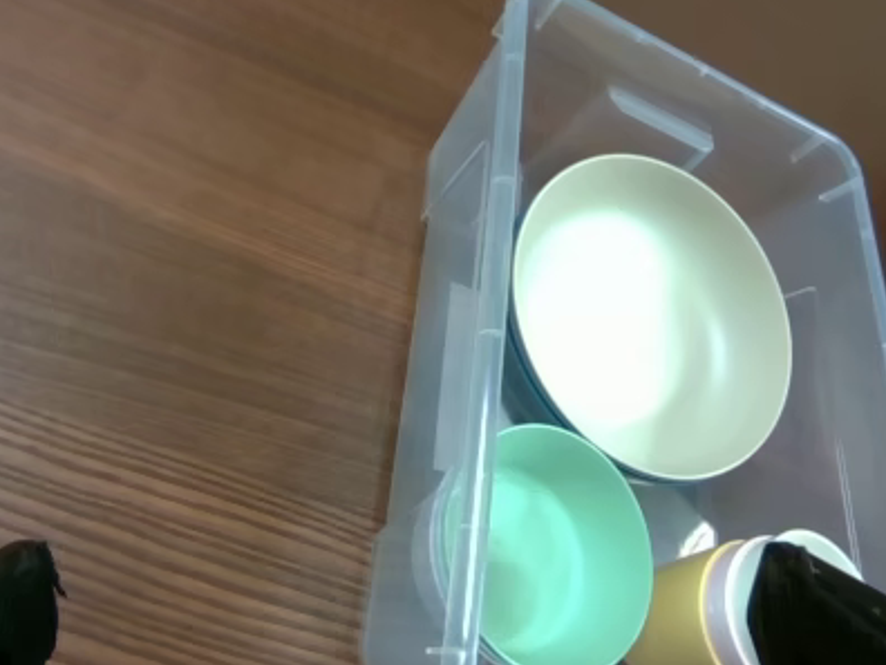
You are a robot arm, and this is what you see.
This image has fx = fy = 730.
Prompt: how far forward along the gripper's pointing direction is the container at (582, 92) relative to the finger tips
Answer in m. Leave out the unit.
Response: 0.409

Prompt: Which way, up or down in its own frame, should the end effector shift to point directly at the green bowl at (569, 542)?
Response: down

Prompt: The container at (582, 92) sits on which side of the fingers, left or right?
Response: right

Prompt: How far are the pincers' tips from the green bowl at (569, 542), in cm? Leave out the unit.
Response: 33.2

